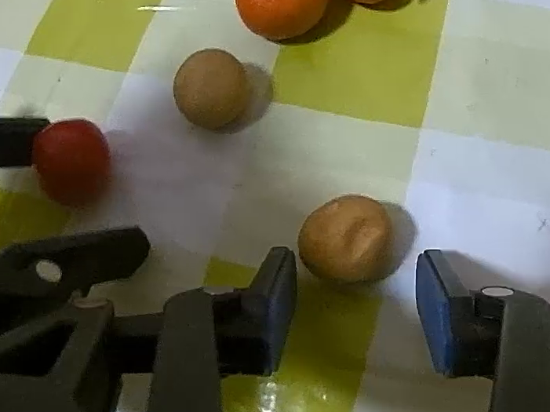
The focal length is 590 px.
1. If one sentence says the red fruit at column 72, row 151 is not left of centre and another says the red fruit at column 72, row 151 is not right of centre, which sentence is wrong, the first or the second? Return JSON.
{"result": "the first"}
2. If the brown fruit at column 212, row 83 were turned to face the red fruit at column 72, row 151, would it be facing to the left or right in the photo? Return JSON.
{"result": "left"}
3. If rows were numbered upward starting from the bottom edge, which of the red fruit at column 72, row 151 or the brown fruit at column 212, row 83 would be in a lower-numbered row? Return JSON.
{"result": "the red fruit"}
